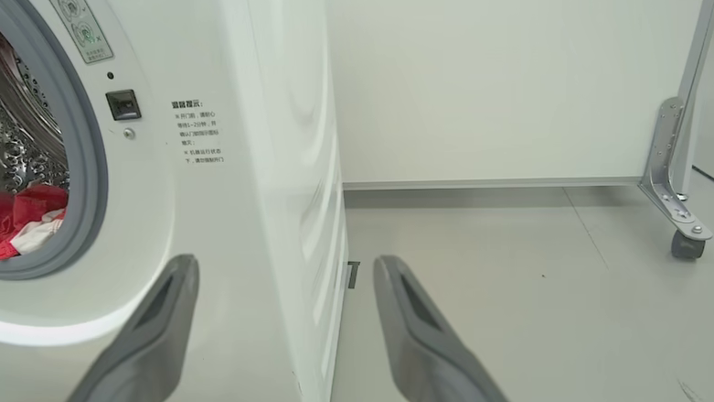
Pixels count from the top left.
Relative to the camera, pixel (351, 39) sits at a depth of 838 millimeters.
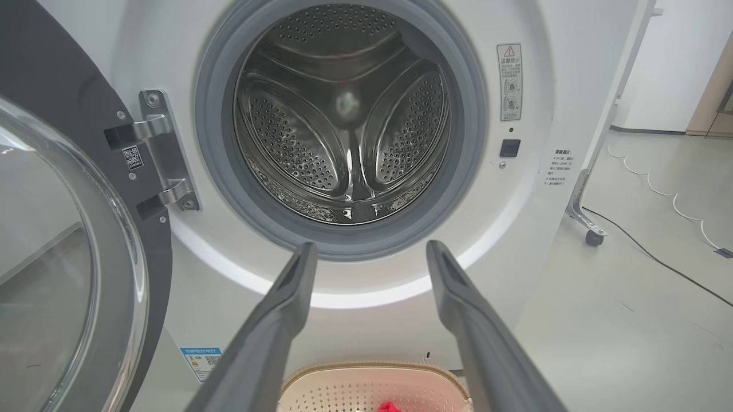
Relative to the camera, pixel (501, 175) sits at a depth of 334 millimeters.
